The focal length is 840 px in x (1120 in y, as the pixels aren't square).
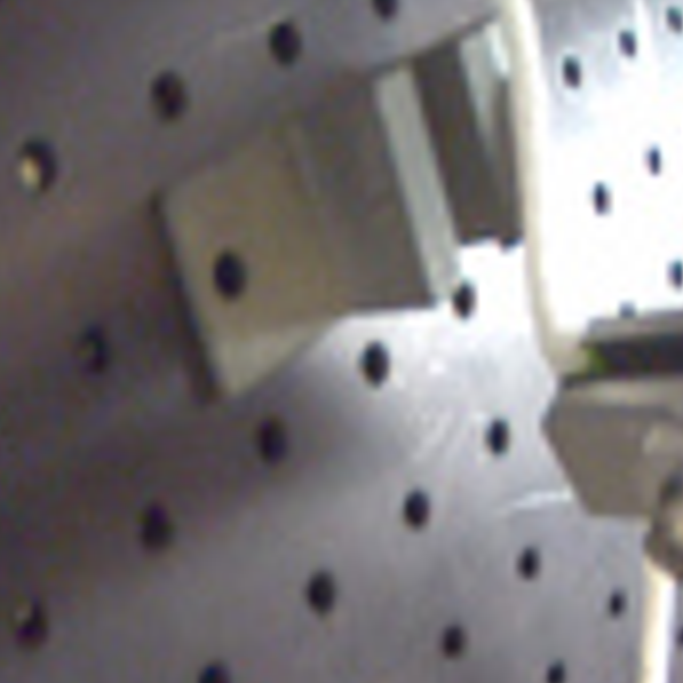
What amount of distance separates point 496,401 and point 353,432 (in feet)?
0.120

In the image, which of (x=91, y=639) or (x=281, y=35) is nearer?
(x=91, y=639)

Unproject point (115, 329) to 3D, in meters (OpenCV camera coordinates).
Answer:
(-0.038, -0.002, 0.135)

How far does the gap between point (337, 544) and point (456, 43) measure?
73 mm

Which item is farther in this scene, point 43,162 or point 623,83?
point 623,83

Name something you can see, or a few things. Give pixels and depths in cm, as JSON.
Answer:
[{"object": "clip", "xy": [329, 218], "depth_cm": 14.8}]

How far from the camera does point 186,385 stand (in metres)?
0.142

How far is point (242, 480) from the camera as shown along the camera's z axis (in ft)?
0.486

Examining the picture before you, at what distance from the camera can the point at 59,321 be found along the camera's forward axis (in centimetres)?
13.0

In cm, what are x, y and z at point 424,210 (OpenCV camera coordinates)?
(1.3, -1.6, 13.3)

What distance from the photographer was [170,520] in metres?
0.142

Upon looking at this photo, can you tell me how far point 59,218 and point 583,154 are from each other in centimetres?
12.4

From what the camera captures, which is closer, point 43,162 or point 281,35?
point 43,162

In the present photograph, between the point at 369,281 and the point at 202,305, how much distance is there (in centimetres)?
2.9

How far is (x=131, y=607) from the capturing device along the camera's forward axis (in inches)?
5.37

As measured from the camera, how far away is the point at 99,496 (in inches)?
5.27

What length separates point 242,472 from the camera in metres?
0.148

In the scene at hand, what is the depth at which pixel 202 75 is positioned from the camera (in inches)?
5.64
